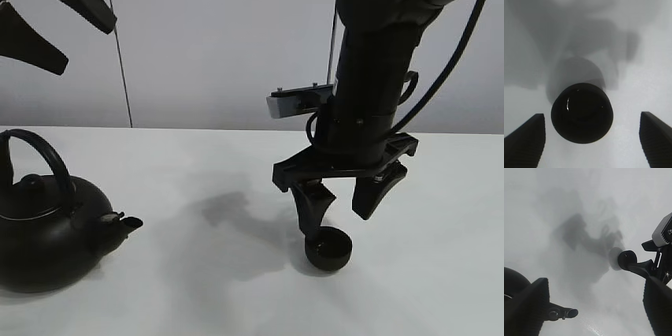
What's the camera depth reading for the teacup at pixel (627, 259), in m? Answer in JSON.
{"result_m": 0.417}
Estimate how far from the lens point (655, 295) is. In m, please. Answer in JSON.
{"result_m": 0.111}
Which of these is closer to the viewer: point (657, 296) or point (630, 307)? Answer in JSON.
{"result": "point (657, 296)"}
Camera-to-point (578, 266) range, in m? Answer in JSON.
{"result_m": 0.382}
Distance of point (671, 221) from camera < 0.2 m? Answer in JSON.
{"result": false}
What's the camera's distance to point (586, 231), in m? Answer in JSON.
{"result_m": 0.397}
